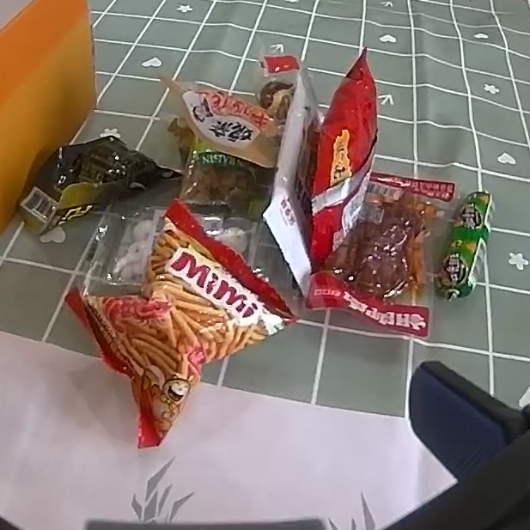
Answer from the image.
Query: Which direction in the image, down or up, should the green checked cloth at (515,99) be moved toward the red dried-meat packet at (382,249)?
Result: down
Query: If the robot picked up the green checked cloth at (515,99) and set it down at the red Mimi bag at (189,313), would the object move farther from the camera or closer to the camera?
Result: closer
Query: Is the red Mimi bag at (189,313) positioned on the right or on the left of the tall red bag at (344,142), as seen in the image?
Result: left
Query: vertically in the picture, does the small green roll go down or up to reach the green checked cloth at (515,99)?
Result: up
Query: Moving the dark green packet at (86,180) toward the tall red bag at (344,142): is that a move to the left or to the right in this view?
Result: right
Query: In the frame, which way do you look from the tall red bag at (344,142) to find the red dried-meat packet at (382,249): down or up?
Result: down
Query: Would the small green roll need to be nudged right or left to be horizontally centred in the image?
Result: left
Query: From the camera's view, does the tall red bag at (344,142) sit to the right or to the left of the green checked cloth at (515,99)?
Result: left
